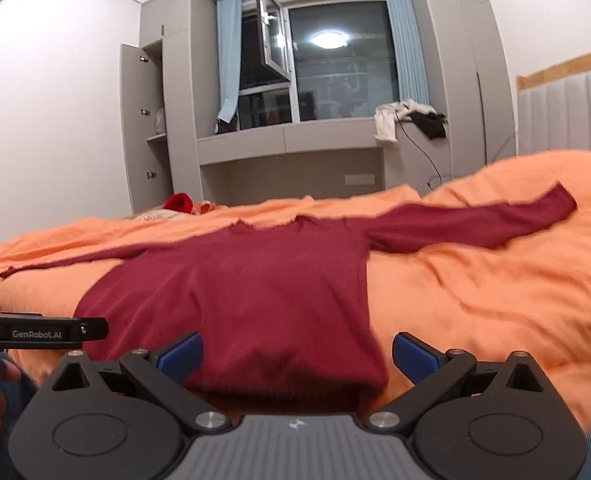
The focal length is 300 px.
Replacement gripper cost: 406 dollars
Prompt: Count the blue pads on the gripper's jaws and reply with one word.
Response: Two

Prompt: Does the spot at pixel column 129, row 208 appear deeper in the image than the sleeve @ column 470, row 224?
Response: yes

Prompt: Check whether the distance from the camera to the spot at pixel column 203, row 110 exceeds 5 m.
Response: no

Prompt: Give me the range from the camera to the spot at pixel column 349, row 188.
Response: approximately 2.46 m

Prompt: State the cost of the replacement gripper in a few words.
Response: 406 dollars

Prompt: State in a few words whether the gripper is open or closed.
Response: The gripper is open

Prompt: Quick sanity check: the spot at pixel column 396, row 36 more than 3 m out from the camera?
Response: no

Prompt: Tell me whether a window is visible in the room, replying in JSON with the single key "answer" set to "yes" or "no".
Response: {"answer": "yes"}

